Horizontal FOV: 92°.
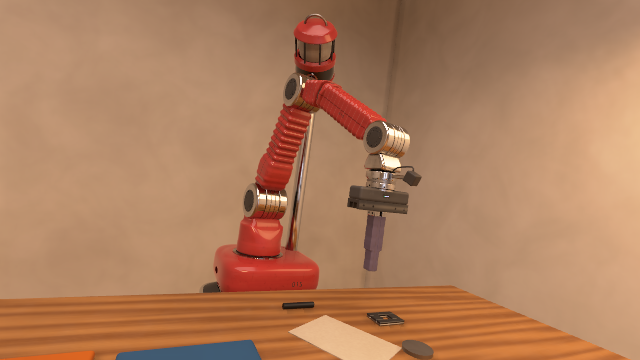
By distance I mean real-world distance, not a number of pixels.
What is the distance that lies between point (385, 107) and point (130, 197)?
2.085 metres

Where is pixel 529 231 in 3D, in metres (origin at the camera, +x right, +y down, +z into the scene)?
(1.063, 0.261, 1.583)

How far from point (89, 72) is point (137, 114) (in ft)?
1.075

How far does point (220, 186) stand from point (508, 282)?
1834mm

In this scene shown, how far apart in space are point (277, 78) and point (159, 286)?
1.645m

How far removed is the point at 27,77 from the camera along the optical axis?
5.578 feet

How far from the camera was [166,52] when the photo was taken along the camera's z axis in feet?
6.536

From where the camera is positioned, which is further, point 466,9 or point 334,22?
point 334,22

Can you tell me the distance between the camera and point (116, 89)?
1.882 metres

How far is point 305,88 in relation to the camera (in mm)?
914

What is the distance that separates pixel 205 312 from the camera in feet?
2.326

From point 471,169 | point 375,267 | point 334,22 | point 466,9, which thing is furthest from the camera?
point 334,22

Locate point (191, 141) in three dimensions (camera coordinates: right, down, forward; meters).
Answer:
(-0.855, -0.256, 2.077)

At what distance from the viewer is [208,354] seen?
1.715 ft

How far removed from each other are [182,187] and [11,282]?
3.264ft

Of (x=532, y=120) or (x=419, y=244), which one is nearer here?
(x=532, y=120)

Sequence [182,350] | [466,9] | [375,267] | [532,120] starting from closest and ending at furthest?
[182,350], [375,267], [532,120], [466,9]

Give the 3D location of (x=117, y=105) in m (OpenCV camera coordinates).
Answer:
(-1.225, -0.451, 1.887)

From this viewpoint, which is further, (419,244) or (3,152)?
(419,244)

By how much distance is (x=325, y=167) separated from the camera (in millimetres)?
2527

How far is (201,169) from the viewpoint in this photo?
6.927 feet

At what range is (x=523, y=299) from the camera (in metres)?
1.567

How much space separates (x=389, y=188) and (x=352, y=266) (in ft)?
7.072
